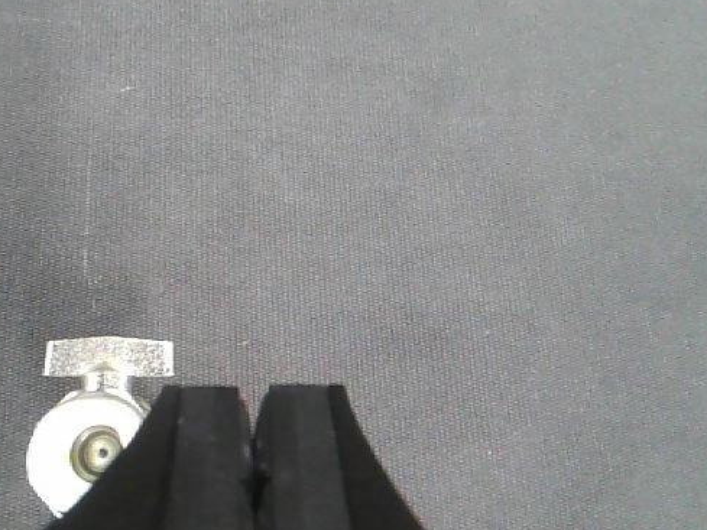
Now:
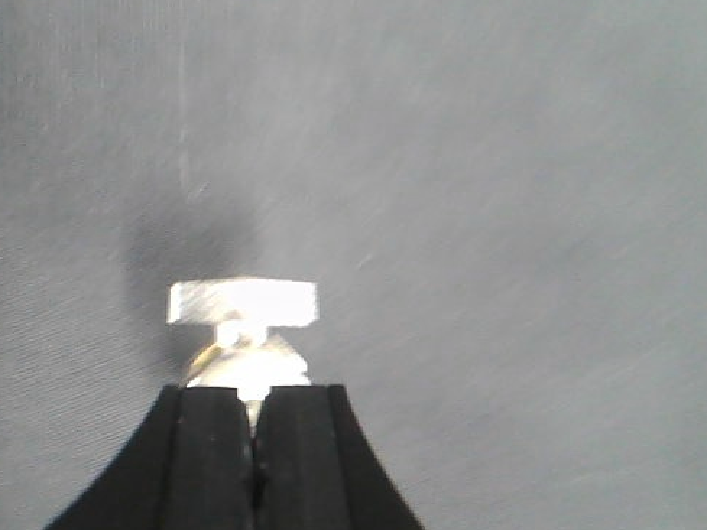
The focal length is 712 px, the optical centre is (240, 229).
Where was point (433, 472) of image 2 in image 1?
hidden
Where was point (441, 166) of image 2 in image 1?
[317, 255]
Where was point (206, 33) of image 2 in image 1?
[111, 148]
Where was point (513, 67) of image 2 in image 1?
[375, 174]
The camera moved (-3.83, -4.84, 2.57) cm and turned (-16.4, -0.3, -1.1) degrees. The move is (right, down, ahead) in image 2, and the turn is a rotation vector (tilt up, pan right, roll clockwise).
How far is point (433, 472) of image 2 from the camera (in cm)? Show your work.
In image 1: hidden, so can't triangulate
Estimated depth ≈ 24.7 cm
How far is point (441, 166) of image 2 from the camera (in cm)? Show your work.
In image 1: (317, 255)
Lens distortion: small
With the camera's turn undone = (317, 255) rotated by (16.4, 0.3, 1.1) degrees = (325, 49)
Parallax in y = 49 − 166 = -117 px
Pixels from centre = 49 − 229 = -180 px
Depth = (focal length × move down − pixels from centre × move ahead) / parallax = (712 × (-4.84) − (-180) × 2.57) / (-117) = (-3446.08 − (-462.6)) / (-117) = -2983.48 / (-117) = 25.5 cm
